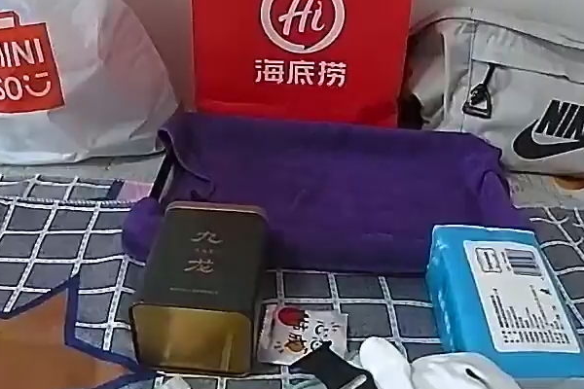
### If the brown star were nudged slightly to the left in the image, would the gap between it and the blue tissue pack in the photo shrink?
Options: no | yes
no

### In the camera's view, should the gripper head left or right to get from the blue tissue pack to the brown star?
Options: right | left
left

